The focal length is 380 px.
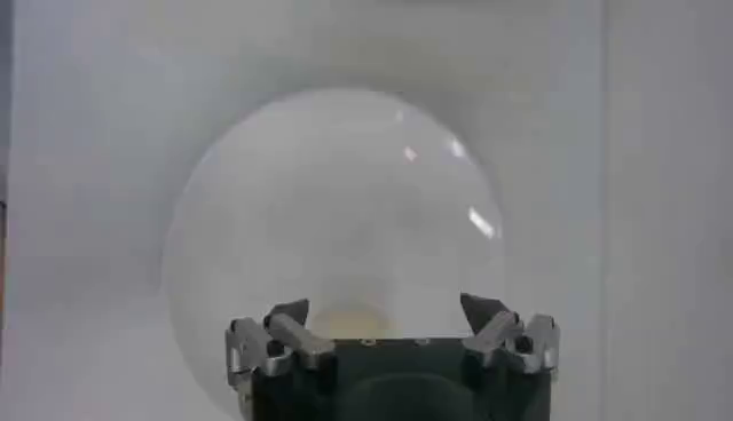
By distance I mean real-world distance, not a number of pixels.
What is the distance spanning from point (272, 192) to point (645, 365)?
19.91 inches

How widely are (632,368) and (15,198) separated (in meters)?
0.650

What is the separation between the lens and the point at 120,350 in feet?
0.931

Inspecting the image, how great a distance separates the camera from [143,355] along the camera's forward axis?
0.946ft

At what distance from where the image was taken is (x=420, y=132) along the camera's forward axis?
0.349m

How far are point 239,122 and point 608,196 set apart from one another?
42.8 cm

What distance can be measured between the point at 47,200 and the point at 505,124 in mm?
419

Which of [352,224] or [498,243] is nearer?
[352,224]

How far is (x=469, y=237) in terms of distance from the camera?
1.241 feet

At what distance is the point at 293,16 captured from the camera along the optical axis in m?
0.335

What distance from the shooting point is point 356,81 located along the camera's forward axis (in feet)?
1.157

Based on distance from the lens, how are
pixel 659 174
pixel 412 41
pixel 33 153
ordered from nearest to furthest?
pixel 33 153 → pixel 412 41 → pixel 659 174

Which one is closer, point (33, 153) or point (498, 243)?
point (33, 153)

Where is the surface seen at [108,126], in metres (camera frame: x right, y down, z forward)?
(-0.202, -0.069, 0.285)

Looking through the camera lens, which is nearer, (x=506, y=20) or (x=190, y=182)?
(x=190, y=182)

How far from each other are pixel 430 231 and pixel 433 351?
0.803ft

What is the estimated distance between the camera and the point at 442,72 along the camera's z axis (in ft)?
1.257

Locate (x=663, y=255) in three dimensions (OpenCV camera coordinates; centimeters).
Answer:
(38.6, 5.2, 48.4)

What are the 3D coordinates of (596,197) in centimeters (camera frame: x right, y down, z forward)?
(27.4, -2.2, 44.7)

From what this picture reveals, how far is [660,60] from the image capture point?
1.585 feet

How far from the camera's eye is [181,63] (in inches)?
11.95

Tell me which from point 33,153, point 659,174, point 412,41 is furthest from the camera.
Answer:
point 659,174

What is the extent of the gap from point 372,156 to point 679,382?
516 mm
